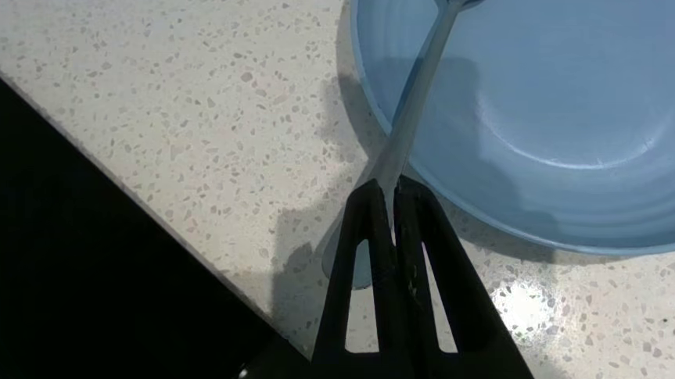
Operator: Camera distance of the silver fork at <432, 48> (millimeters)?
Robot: 201mm.
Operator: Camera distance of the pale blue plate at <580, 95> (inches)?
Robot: About 8.1in from the camera.
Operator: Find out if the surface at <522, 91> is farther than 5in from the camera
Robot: yes
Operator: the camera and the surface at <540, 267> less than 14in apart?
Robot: yes
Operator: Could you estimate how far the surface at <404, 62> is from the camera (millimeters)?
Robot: Depth: 207mm.
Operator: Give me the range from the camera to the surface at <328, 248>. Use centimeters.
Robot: Roughly 20.5cm.
